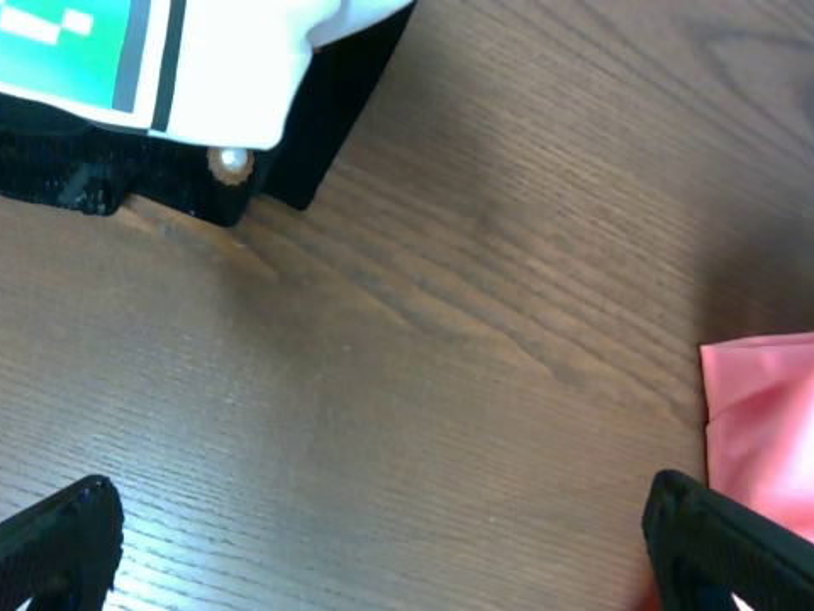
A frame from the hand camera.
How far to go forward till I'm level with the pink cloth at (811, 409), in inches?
6.7

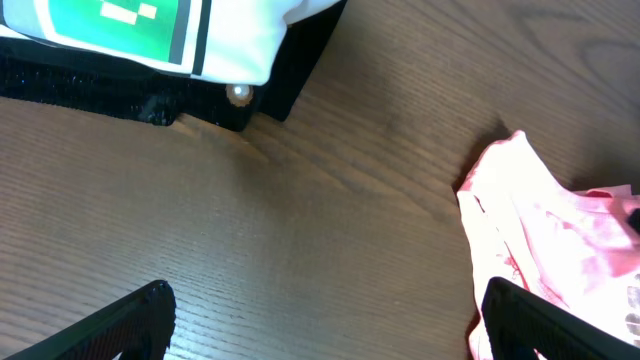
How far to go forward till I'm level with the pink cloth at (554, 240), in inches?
7.7

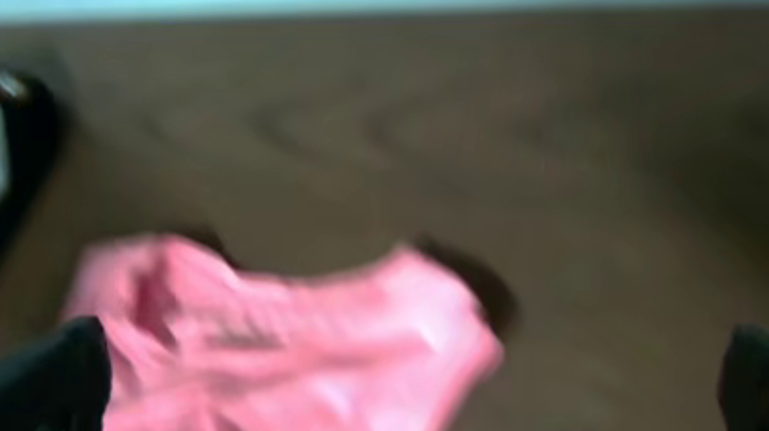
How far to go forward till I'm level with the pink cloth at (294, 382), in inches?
7.7

